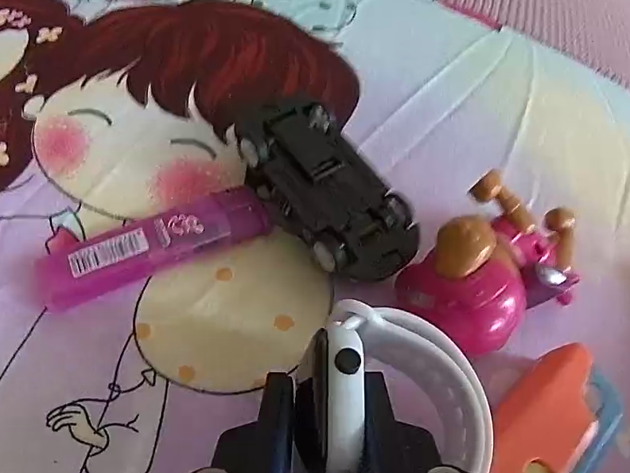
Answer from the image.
0.02 m: is the black toy car at (318, 187) wider than that? (Y/N)
=> Y.
Is it the white smartwatch at (464, 435) or the pink toy at (75, 273) that's farther from the camera?
=> The pink toy is further away.
So how far away from us is the black toy car at (318, 187) in this picture?
=> That's 0.157 m.
